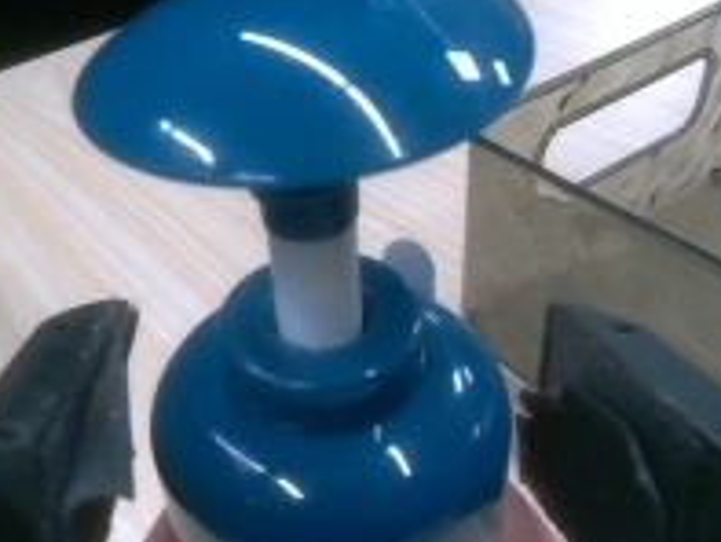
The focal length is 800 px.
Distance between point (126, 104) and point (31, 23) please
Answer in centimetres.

Around 94.1 cm.

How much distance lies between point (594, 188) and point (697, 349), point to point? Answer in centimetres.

Around 10.4 cm.

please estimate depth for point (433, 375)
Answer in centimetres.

Around 7.3 cm.

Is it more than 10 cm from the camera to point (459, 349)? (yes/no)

No.

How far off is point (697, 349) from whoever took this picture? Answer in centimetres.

Around 19.0 cm.

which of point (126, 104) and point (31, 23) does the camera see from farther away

Point (31, 23).

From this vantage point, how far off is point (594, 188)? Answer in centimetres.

Around 28.3 cm.

